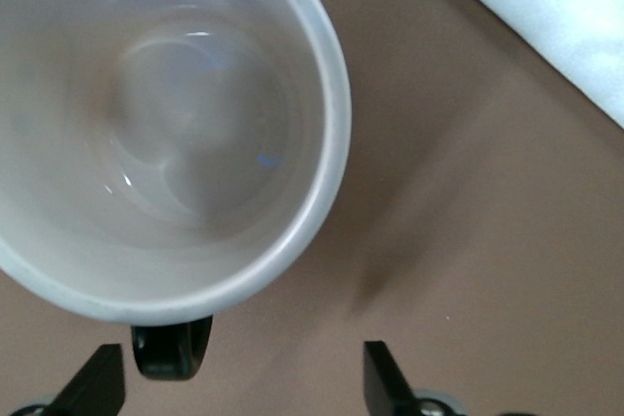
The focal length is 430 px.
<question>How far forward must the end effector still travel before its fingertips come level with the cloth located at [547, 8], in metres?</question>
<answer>approx. 0.025 m</answer>
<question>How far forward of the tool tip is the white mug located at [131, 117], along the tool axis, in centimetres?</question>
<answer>approx. 2.2 cm</answer>
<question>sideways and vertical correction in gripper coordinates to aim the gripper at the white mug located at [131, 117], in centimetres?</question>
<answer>left 4.7 cm / up 9.0 cm</answer>
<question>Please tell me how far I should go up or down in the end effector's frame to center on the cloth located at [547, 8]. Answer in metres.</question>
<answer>up 0.135 m</answer>
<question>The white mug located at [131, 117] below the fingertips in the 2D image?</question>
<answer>no</answer>
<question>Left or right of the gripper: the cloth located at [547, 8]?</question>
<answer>right</answer>
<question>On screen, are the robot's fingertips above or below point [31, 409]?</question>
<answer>above</answer>
